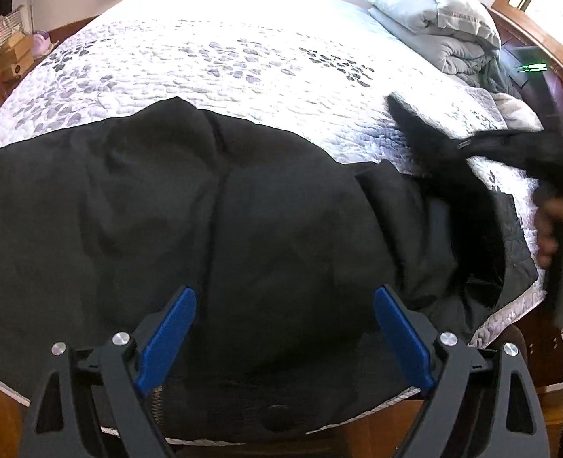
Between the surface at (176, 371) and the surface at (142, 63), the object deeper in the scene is the surface at (142, 63).
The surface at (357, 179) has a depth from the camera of 0.209 meters.
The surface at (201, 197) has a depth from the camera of 0.169 meters.
